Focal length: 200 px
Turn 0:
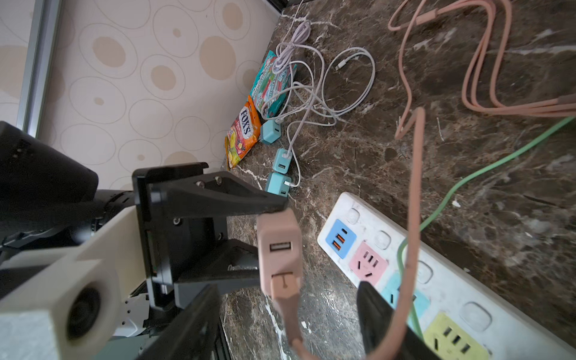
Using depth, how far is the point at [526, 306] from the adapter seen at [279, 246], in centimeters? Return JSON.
{"result_cm": 20.0}
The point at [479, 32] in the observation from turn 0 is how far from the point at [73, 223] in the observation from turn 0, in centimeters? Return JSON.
{"result_cm": 41.1}
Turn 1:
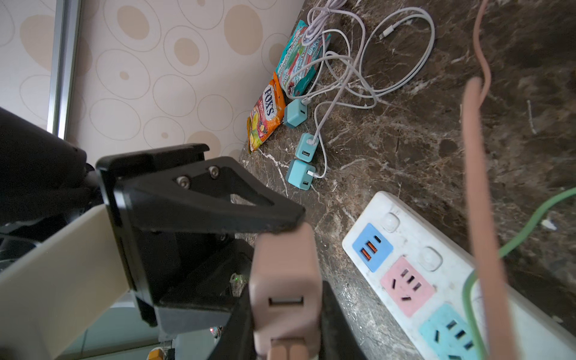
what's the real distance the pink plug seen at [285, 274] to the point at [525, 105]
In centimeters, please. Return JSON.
{"result_cm": 22.9}
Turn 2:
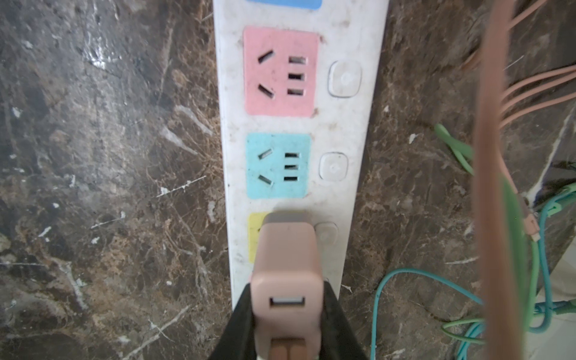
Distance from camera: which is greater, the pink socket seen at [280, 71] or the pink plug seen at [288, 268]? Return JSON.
{"result": "pink socket"}
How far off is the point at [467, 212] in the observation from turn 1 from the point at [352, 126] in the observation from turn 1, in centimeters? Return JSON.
{"result_cm": 17.0}
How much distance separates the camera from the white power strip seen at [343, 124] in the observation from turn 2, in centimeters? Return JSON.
{"result_cm": 10.6}
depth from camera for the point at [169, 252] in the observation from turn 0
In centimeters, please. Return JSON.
{"result_cm": 13.8}
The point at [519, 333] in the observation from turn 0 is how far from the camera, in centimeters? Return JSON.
{"result_cm": 13.6}
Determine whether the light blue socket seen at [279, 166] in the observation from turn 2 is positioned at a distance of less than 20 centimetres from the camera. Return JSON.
{"result": true}
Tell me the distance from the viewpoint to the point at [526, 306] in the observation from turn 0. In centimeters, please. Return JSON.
{"result_cm": 15.5}
